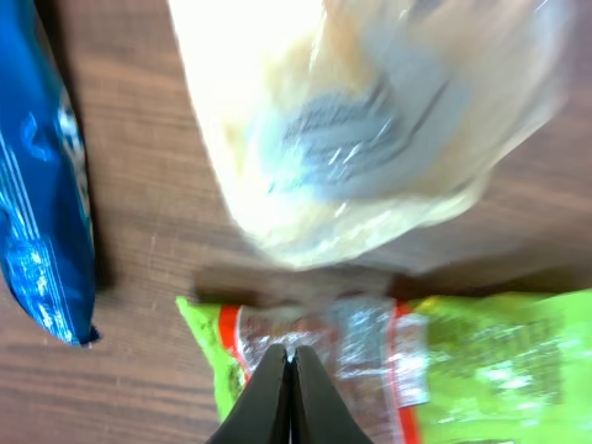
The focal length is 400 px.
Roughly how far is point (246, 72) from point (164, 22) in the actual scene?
About 0.045 m.

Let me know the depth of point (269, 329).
About 0.178 m.

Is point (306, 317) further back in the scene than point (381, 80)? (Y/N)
Y.

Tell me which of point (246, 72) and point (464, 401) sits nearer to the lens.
Point (246, 72).

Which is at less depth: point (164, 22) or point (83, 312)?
Point (164, 22).

